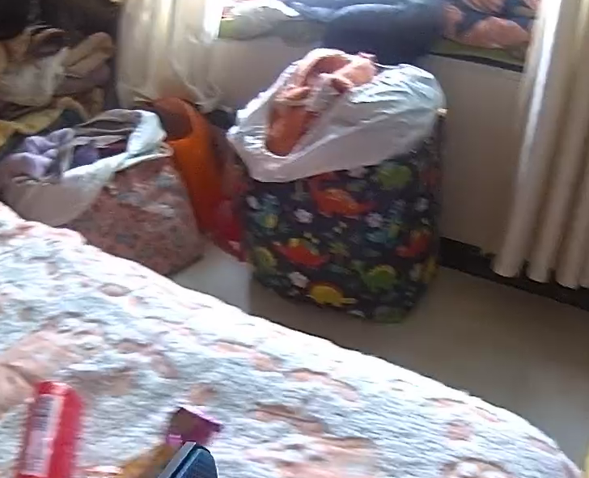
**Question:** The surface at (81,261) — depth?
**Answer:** About 0.45 m

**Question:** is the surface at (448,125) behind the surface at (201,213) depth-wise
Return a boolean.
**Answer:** False

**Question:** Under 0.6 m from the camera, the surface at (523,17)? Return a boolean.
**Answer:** False

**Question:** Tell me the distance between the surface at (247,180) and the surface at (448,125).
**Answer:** About 0.57 m

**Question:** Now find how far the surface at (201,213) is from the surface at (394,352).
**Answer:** About 0.81 m

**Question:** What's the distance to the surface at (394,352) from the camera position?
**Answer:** About 1.15 m

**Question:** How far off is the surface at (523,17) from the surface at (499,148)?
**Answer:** About 0.39 m

